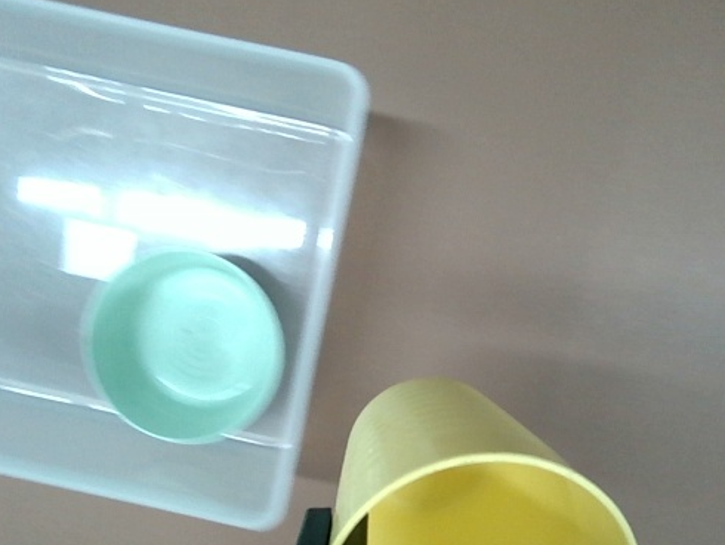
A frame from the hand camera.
- With respect to the cup, is the bowl at column 185, row 345 on the right or the left as seen in the photo?
- left
- If the robot picked up the bowl at column 185, row 345 and carried it to the cup, would that object end up farther from the camera or closer to it than where it started?
- closer
- Is the bowl at column 185, row 345 narrow enough for the robot's fingers, which open to 5.1 cm? Return a boolean.
- false
- When the cup is moved to the bowl at column 185, row 345, is the motion up or down in the image?
- up
